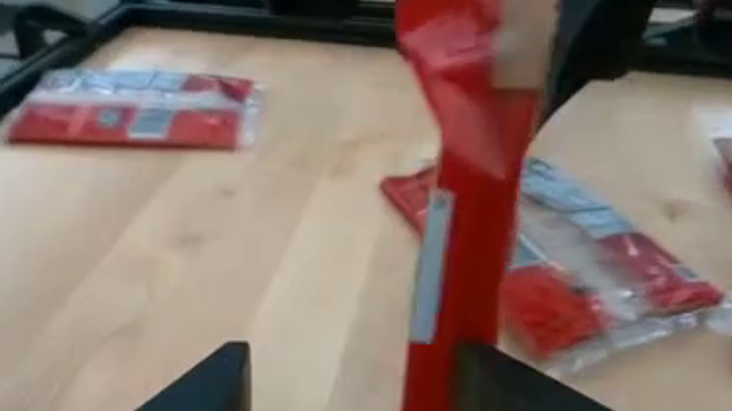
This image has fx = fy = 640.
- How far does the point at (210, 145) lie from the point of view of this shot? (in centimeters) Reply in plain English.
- The camera is separated from the point at (210, 145) by 43 centimeters.
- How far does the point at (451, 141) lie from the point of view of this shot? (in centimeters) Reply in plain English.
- The camera is separated from the point at (451, 141) by 11 centimeters.
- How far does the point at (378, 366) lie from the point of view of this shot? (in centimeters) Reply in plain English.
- The camera is separated from the point at (378, 366) by 28 centimeters.
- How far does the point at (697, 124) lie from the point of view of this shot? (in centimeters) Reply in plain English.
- The camera is separated from the point at (697, 124) by 50 centimeters.
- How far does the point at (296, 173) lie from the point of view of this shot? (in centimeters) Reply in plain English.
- The camera is separated from the point at (296, 173) by 41 centimeters.
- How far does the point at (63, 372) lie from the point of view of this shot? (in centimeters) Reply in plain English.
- The camera is separated from the point at (63, 372) by 26 centimeters.
